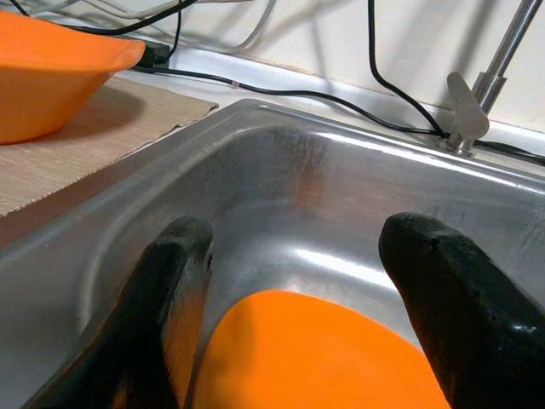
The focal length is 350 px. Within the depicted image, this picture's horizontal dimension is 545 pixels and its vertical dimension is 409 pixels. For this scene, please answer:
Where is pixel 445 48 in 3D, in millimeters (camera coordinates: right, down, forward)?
(216, -185, 418)

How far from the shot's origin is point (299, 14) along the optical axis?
0.443 metres

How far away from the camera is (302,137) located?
0.381 metres

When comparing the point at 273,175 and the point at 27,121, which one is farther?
the point at 273,175

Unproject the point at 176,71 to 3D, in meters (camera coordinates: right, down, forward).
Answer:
(-0.124, -0.170, 0.454)

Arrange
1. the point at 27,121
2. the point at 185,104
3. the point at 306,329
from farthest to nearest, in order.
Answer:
the point at 185,104
the point at 306,329
the point at 27,121

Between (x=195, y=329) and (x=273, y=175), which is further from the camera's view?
(x=273, y=175)

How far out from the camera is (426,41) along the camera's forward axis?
16.55 inches

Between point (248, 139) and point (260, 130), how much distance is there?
2.0 cm

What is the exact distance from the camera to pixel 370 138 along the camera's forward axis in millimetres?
389

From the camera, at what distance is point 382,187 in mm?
395

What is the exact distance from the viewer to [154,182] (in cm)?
21.0

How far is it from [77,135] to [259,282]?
0.236 metres

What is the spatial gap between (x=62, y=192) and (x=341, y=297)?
314 mm

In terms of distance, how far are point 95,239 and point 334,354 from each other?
231mm

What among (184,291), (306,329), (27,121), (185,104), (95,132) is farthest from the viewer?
(185,104)

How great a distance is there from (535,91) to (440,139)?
0.404 ft

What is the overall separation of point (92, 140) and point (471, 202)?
37.8 cm

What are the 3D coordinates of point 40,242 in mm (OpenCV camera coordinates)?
(-96, 18, 143)

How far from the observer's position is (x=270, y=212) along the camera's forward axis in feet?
1.328

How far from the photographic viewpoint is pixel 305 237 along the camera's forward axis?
16.81 inches

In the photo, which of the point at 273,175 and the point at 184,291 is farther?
the point at 273,175

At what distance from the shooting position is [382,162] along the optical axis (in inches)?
15.19
